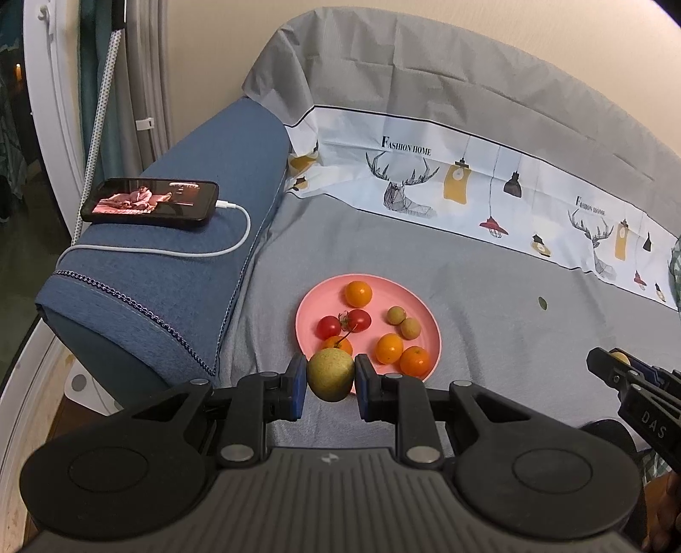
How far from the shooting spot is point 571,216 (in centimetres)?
71.3

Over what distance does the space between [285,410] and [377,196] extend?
0.650m

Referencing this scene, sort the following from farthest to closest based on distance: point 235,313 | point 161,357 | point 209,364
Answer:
point 235,313 → point 209,364 → point 161,357

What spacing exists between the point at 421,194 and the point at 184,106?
0.833 m

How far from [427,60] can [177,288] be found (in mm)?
712

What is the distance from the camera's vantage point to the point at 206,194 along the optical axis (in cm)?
32.9

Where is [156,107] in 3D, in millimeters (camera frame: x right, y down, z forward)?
(-557, -558, 771)

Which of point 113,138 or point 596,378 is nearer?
point 596,378

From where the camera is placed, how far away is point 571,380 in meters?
0.409

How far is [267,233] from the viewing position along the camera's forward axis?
54.7 centimetres

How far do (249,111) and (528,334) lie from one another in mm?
700

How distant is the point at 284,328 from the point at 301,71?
569 millimetres

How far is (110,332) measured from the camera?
0.692 ft

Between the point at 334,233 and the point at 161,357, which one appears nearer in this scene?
the point at 161,357

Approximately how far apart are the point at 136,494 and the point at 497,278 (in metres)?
0.639

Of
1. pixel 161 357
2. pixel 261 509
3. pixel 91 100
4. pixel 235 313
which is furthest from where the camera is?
pixel 91 100

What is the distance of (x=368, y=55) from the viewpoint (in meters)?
0.589

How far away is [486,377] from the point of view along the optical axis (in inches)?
15.97

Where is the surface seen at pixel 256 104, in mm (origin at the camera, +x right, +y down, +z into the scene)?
(-175, -411, 624)

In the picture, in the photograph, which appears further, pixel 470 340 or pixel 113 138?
pixel 113 138

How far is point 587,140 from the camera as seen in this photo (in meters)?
0.619

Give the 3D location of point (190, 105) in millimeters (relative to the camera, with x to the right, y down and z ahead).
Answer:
(-484, -606, 869)

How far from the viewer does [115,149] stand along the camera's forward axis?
25.14 inches
